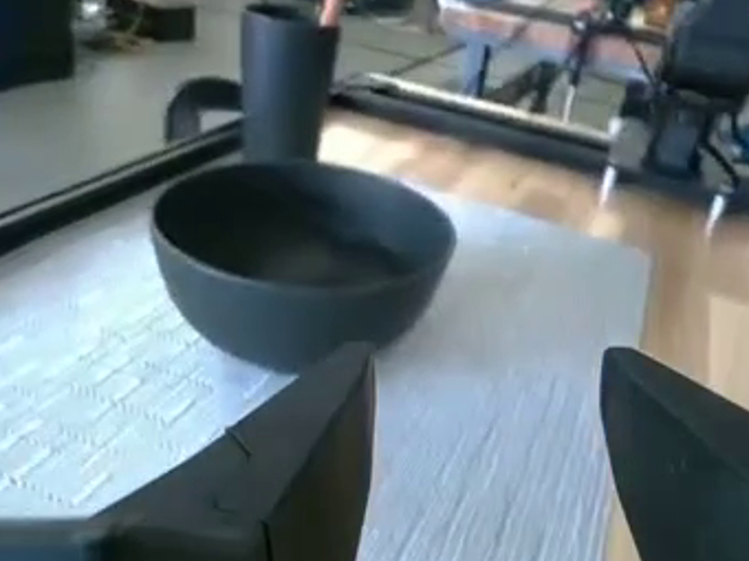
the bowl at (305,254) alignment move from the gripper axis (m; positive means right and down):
[-0.093, 0.092]
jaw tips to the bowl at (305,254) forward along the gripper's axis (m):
0.316
